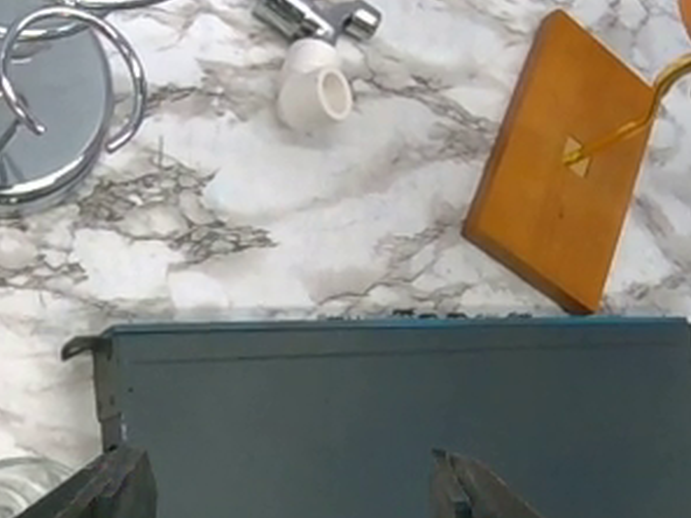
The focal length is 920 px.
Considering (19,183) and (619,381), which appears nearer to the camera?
(19,183)

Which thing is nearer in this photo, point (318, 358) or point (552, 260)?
point (318, 358)

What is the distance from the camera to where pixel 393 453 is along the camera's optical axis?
53.6 cm

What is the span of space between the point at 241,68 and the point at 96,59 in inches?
4.00

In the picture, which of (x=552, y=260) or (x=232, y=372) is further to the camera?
(x=552, y=260)

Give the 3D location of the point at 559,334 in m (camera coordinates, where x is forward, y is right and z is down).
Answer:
(0.623, 0.145, 0.052)

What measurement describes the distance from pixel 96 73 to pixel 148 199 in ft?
0.249

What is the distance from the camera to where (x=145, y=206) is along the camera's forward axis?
0.544 metres

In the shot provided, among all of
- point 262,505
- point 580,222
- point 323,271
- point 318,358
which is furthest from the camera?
point 580,222

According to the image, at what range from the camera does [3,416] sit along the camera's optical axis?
473mm

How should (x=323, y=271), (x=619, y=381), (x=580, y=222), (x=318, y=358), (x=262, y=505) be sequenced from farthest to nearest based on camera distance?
(x=580, y=222) → (x=619, y=381) → (x=323, y=271) → (x=318, y=358) → (x=262, y=505)

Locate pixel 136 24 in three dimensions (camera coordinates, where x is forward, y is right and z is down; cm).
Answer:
(57.1, -12.7, -14.1)

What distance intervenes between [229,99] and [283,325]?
160mm

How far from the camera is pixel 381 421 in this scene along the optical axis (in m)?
0.537

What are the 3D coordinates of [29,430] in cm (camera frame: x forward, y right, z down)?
(47.8, -16.9, 9.1)

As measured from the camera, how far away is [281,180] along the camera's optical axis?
0.596 meters

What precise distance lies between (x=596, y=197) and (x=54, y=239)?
1.332ft

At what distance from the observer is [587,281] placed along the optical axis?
0.684m

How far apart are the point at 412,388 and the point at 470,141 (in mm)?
217

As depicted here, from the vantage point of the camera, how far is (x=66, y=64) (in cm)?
52.3

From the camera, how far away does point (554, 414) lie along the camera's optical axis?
605 millimetres

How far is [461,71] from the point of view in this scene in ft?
2.289

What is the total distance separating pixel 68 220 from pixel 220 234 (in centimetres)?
9.2
